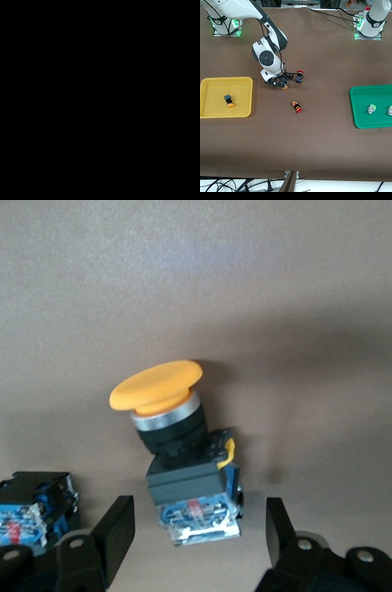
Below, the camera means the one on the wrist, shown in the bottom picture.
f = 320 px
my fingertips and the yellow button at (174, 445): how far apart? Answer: ~5.4 cm
